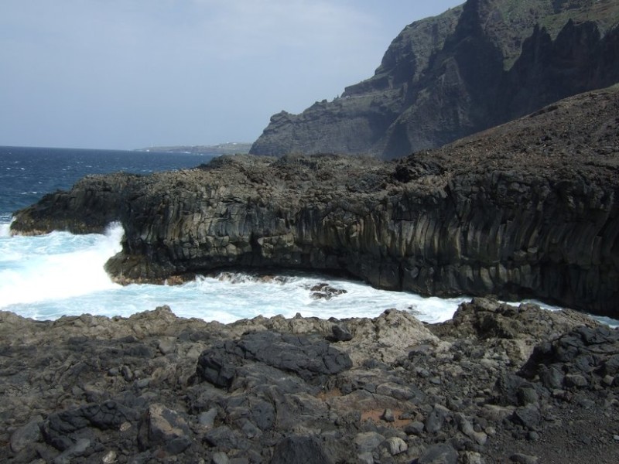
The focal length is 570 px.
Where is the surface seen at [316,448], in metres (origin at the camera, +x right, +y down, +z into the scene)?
(0.08, 2.42, 6.37)

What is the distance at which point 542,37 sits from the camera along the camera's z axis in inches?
2483

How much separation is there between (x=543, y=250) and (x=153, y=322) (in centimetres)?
1245

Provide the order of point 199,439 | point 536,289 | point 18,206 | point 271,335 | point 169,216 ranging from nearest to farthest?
point 199,439, point 271,335, point 536,289, point 169,216, point 18,206

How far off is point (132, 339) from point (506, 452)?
262 inches

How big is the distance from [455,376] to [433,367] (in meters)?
0.41

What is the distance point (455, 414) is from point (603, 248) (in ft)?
38.9

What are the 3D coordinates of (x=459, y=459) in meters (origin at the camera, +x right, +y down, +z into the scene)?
(1.73, 2.63, 6.55)

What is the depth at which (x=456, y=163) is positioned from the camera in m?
23.3

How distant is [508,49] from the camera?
252ft

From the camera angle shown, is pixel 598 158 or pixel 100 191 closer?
pixel 598 158

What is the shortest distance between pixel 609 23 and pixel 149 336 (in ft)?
185

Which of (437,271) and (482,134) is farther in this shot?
(482,134)

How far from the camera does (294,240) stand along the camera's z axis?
22.1 m

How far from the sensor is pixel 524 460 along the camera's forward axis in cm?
648

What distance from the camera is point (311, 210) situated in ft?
71.5

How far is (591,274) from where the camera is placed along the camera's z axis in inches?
681

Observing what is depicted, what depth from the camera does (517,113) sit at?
67.7 meters

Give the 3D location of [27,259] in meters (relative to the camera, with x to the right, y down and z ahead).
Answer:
(-12.07, 1.18, 24.33)

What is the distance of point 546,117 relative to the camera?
3150 cm

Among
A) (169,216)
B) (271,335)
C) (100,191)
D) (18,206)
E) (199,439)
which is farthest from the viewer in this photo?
(18,206)

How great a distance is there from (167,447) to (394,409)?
3.06m

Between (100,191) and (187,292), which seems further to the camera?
(100,191)
